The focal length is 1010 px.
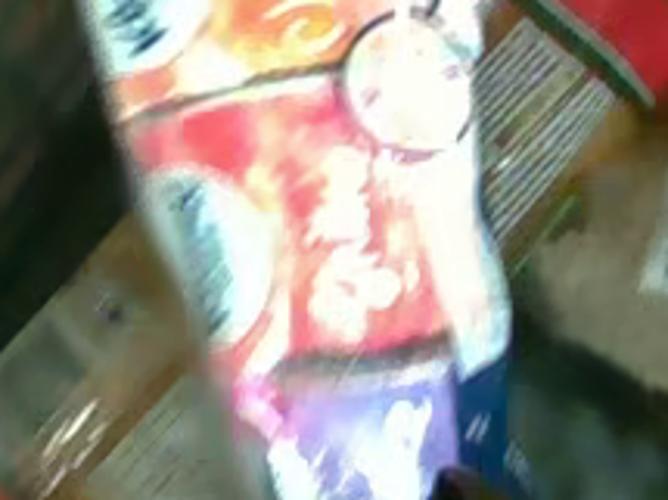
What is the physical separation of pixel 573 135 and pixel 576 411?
0.317ft

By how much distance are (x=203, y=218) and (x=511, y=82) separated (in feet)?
0.287

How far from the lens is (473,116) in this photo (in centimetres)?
20.1

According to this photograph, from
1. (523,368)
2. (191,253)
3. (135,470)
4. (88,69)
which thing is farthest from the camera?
(523,368)

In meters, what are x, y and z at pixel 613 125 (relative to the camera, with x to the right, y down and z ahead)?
(0.065, -0.030, 0.255)

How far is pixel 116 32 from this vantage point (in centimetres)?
18.9

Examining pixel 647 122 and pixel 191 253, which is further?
pixel 647 122

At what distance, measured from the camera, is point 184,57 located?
0.627 feet

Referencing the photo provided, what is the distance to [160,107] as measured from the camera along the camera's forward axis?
19.2 centimetres

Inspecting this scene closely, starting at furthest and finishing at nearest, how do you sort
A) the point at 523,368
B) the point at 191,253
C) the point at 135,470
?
the point at 523,368 > the point at 135,470 > the point at 191,253

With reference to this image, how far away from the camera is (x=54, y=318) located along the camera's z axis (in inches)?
10.27

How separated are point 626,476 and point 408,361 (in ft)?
0.454

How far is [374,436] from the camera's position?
198 mm

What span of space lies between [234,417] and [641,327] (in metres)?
0.119

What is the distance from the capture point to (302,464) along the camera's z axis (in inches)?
7.72

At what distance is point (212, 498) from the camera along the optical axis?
0.259 metres

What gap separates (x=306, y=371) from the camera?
19.4 cm

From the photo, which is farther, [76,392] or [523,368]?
[523,368]

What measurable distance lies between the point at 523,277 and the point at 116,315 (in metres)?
0.106

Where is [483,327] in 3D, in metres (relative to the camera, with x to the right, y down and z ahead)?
(0.027, 0.014, 0.202)

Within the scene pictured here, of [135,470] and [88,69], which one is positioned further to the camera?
[88,69]

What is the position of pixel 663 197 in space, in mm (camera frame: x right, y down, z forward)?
(75, -13, 256)

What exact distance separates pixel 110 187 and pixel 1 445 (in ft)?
0.287
